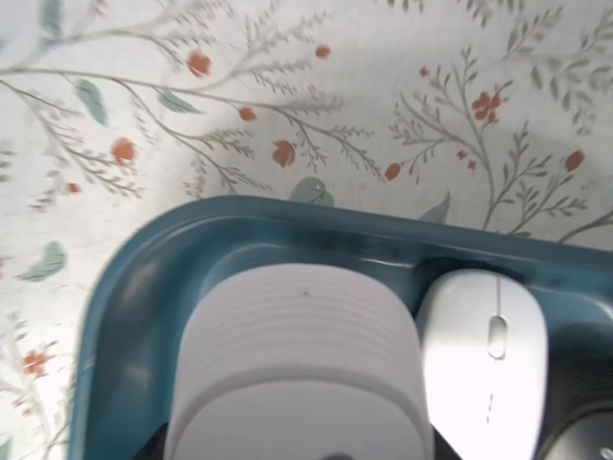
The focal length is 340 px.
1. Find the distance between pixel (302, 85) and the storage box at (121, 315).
About 11.9 centimeters apart.
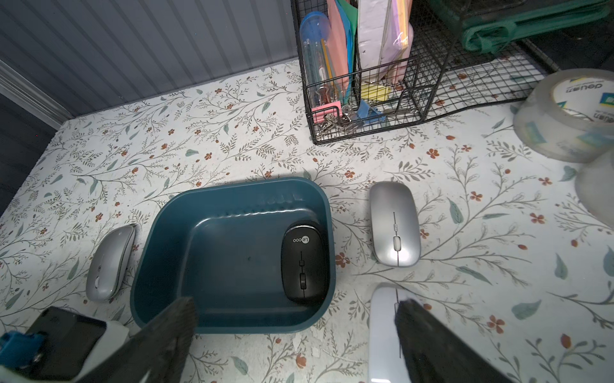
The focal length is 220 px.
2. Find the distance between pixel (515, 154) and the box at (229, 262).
About 43.0 centimeters apart.
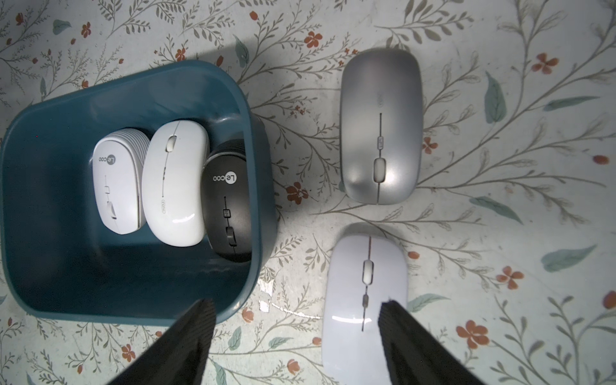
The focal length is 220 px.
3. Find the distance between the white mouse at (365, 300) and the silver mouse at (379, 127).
About 11.4 centimeters apart.
